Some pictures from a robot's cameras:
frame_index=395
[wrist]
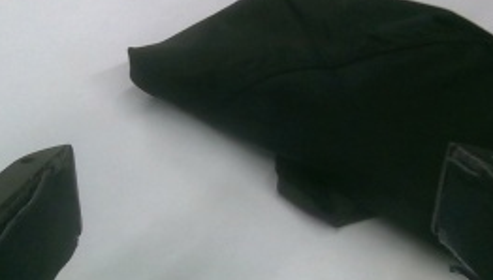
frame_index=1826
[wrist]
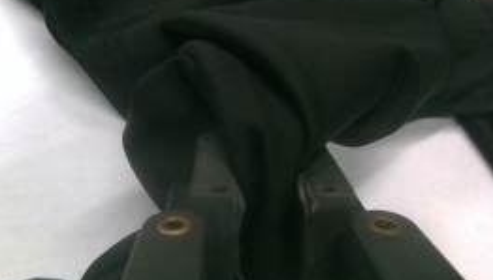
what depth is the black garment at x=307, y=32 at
11.8 centimeters
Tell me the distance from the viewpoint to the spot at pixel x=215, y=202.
7.9 centimeters
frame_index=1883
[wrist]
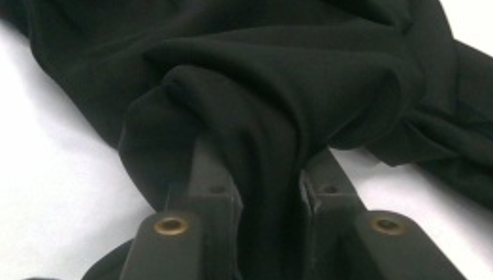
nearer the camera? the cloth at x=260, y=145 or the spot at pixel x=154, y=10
the cloth at x=260, y=145
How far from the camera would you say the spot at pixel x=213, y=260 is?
7.9 centimeters
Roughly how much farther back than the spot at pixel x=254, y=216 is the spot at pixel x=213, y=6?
11.5 centimeters
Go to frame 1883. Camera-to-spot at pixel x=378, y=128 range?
14.2 centimeters
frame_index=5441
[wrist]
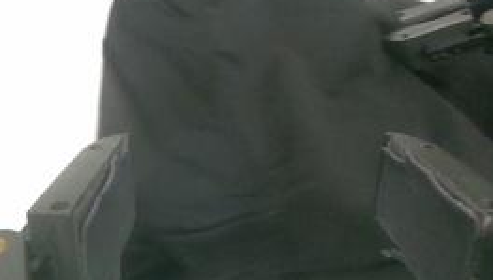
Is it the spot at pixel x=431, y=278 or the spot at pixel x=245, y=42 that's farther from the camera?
the spot at pixel x=245, y=42
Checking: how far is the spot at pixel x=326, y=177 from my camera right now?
17.5 centimeters
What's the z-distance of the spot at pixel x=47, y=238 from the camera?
6.4 centimeters
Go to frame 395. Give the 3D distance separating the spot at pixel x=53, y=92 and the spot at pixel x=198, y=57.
7.7 centimeters
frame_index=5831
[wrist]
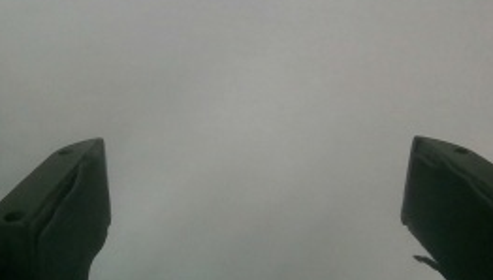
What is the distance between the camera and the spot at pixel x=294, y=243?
20.4 centimeters
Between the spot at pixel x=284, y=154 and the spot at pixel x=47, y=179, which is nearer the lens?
the spot at pixel x=47, y=179
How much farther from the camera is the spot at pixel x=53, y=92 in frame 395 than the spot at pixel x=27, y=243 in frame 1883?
6.1 centimeters
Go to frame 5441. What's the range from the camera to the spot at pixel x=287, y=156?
17.9 centimeters
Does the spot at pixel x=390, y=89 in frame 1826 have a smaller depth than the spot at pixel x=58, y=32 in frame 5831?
yes
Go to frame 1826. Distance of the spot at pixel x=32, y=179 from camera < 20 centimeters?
yes
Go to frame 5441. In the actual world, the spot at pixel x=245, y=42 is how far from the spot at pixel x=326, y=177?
7.8 centimeters
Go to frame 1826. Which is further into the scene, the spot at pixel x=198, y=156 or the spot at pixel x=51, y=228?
the spot at pixel x=51, y=228
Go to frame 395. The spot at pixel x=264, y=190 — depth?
19.4 centimeters
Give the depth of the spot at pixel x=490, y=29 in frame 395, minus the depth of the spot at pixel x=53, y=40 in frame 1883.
17.5 centimeters
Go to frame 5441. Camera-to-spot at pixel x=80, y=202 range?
6.9 centimeters
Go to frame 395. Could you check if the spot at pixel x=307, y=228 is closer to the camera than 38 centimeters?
yes
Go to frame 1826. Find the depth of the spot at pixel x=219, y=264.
7.9 centimeters
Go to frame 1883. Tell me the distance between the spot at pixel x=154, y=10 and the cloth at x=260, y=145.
13.8 centimeters
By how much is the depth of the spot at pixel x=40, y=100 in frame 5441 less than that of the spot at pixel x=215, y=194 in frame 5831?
3.5 centimeters
